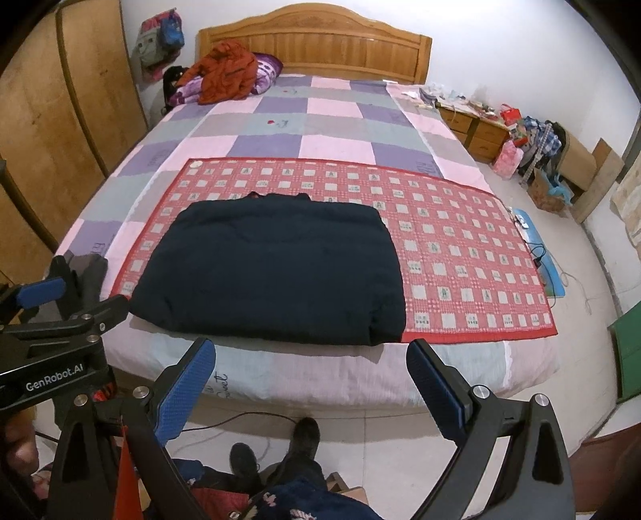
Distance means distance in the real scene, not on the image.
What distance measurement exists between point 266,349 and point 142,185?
0.918 meters

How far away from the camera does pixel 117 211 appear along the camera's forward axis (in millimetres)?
776

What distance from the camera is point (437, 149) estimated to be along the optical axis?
3.772ft

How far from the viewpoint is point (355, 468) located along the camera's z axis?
734mm

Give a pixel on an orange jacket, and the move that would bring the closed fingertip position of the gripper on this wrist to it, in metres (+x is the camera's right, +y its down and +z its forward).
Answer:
(228, 72), offset (-0.628, -1.462, 1.162)

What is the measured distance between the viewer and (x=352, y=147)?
1.043m

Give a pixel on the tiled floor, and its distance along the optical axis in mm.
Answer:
(385, 452), 768 mm

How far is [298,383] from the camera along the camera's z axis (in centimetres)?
51.2

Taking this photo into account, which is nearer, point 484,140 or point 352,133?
point 352,133

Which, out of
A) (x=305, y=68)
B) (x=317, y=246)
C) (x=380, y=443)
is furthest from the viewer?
(x=305, y=68)

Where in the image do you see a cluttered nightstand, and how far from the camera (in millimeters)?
(477, 124), 1771 millimeters

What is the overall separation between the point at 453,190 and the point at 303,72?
1.823 metres

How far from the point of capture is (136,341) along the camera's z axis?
0.517 metres

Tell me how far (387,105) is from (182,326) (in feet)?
6.041

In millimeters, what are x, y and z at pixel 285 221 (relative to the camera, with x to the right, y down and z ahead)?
(-83, -133, 677)

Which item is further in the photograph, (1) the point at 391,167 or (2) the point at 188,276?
(1) the point at 391,167

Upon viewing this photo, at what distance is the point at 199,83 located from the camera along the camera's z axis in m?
1.343

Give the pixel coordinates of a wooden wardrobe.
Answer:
(52, 132)

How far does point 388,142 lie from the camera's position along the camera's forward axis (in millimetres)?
1110

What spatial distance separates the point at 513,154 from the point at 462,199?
205.0 centimetres

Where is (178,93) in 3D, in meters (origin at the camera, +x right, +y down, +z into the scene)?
(-1.093, -1.401, 1.371)

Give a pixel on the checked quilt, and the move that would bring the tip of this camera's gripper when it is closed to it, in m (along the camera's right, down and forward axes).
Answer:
[333,148], offset (0.078, -0.580, 0.892)

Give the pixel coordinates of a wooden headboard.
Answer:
(317, 52)
